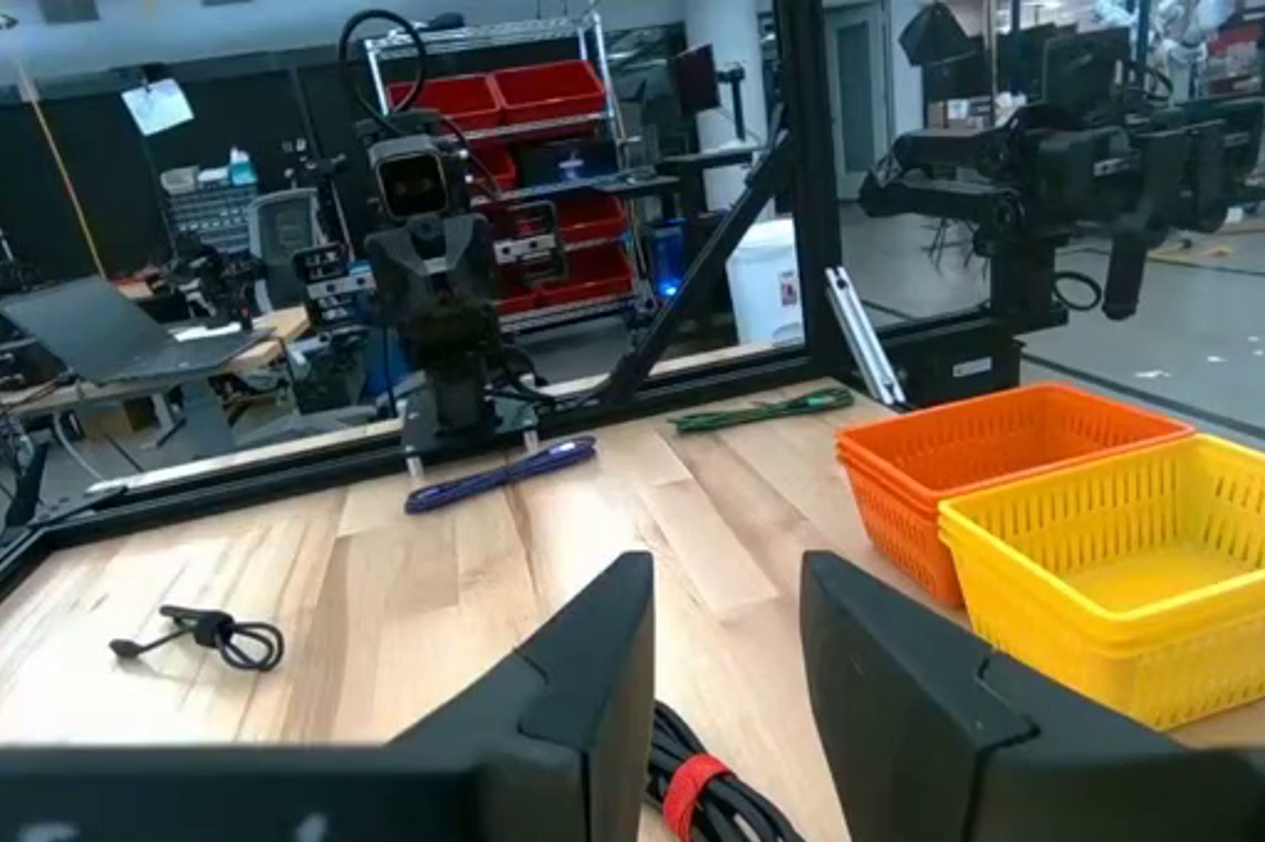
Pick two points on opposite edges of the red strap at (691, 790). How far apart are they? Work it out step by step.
Physical span ≈ 2.9 cm
Edge pixels: (672, 827), (711, 756)
Span in pixels = √((711 - 672)² + (827 - 756)²) = 81 px
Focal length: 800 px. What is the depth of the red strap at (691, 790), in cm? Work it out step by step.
Distance from the camera = focal length × physical span / span in pixels = 800 × 2.9 / 81 = 28.6 cm
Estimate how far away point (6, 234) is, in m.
4.34
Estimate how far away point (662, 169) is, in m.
4.51
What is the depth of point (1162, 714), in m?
0.30
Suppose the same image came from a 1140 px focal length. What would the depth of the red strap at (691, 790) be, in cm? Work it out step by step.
Distance from the camera = focal length × physical span / span in pixels = 1140 × 2.9 / 81 = 40.8 cm
